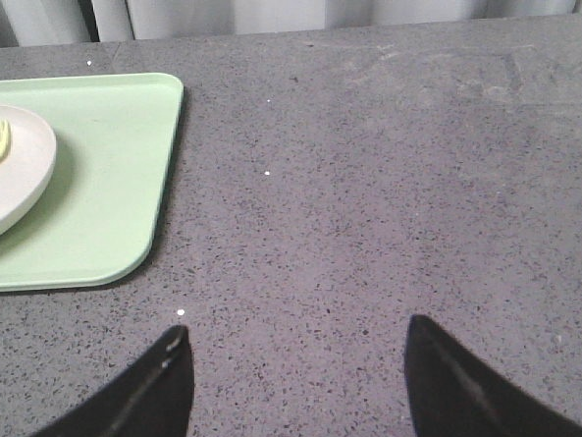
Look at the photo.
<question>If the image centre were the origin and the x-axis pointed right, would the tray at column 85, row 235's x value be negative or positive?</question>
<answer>negative</answer>
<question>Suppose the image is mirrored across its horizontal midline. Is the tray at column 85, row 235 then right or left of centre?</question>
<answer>left</answer>
